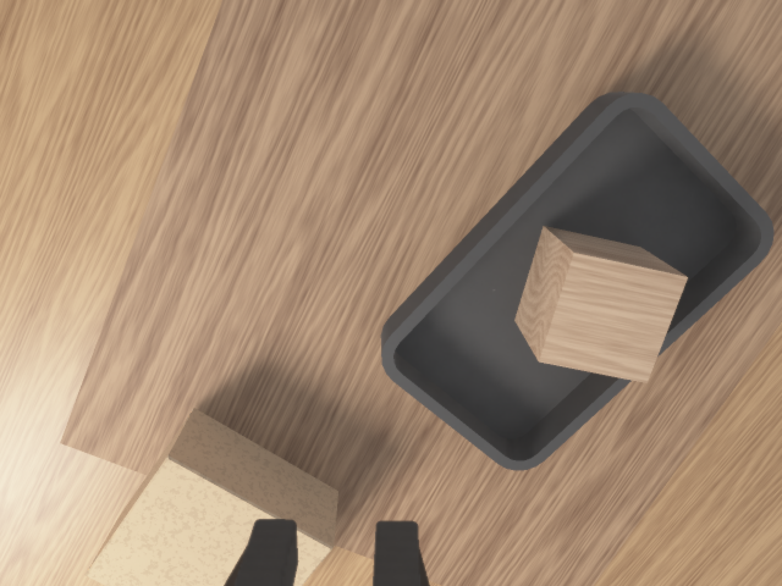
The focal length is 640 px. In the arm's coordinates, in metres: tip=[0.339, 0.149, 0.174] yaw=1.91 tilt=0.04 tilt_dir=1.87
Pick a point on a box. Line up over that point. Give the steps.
Box: at (211, 512)
Where the gripper would land: (355, 307)
Error right in the picture ≈ -0.056 m
Error up in the picture ≈ -0.072 m
Picture right, in the arm's axes = (cos(yaw), sin(yaw)) = (cos(1.91), sin(1.91)) = (-0.333, 0.943)
Picture up, in the arm's axes = (-sin(yaw), cos(yaw)) = (-0.943, -0.333)
Move = error right · picture right + error up · picture up = -0.056 · (-0.333, 0.943) + (-0.072) · (-0.943, -0.333) = (0.087, -0.029) m
Target = tip + move = (0.339, 0.149) + (0.087, -0.029) = (0.426, 0.120) m
Length of the move = √(0.087² + (-0.029)²) = 0.092 m
Lined up before the move (within 0.02 m)? 0.092 ≥ 0.02, so no
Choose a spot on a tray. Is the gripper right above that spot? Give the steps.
Tray: at (598, 198)
Where the gripper would land: (355, 307)
Error right in the picture ≈ 0.097 m
Error up in the picture ≈ 0.047 m
Picture right, in the arm's axes = (cos(yaw), sin(yaw)) = (cos(1.91), sin(1.91)) = (-0.333, 0.943)
Picture up, in the arm's axes = (-sin(yaw), cos(yaw)) = (-0.943, -0.333)
Move = error right · picture right + error up · picture up = 0.097 · (-0.333, 0.943) + 0.047 · (-0.943, -0.333) = (-0.077, 0.076) m
Target = tip + move = (0.339, 0.149) + (-0.077, 0.076) = (0.262, 0.225) m
Length of the move = √((-0.077)² + 0.076²) = 0.108 m
Lined up (within 0.02 m)? 0.108 ≥ 0.02, so no
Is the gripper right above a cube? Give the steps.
Cube: at (598, 304)
Where the gripper would land: (355, 307)
Error right in the picture ≈ 0.086 m
Error up in the picture ≈ 0.017 m
Picture right, in the arm's axes = (cos(yaw), sin(yaw)) = (cos(1.91), sin(1.91)) = (-0.333, 0.943)
Picture up, in the arm's axes = (-sin(yaw), cos(yaw)) = (-0.943, -0.333)
Move = error right · picture right + error up · picture up = 0.086 · (-0.333, 0.943) + 0.017 · (-0.943, -0.333) = (-0.045, 0.075) m
Target = tip + move = (0.339, 0.149) + (-0.045, 0.075) = (0.294, 0.224) m
Length of the move = √((-0.045)² + 0.075²) = 0.087 m
Lined up (within 0.02 m)? 0.087 ≥ 0.02, so no
